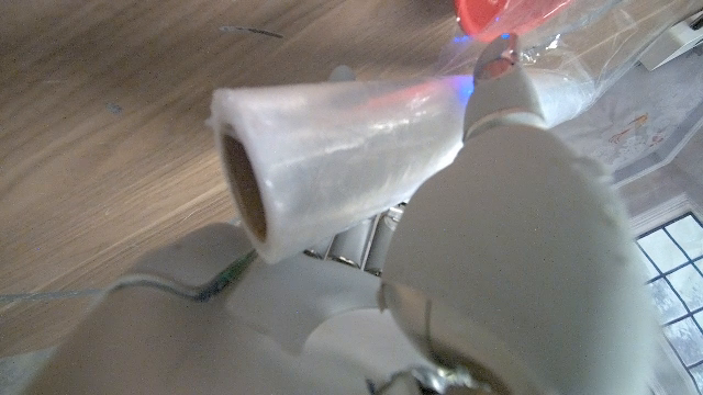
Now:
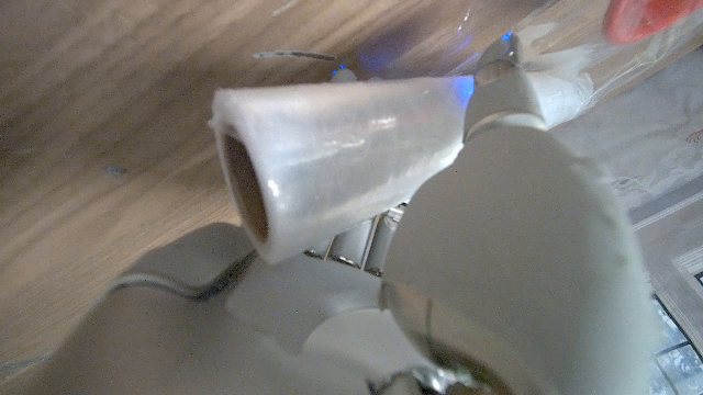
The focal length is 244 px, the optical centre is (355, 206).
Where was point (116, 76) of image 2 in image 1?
[122, 32]
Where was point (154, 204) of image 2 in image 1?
[141, 143]
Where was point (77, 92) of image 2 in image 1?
[93, 41]
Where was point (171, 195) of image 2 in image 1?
[156, 137]
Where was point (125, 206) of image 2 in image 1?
[118, 141]
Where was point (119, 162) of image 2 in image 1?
[117, 100]
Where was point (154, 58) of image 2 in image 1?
[148, 22]
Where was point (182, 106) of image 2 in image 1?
[167, 61]
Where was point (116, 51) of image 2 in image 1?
[123, 14]
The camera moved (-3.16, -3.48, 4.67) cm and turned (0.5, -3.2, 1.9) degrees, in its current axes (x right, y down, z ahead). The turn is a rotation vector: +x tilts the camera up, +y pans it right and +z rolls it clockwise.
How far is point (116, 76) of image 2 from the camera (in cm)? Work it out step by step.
In image 1: (122, 32)
Lens distortion: small, but non-square pixels can throw off triangulation
Depth by eye ≈ 8.3 cm
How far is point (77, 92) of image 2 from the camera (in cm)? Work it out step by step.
In image 1: (93, 41)
Lens distortion: small, but non-square pixels can throw off triangulation
Depth by eye ≈ 8.2 cm
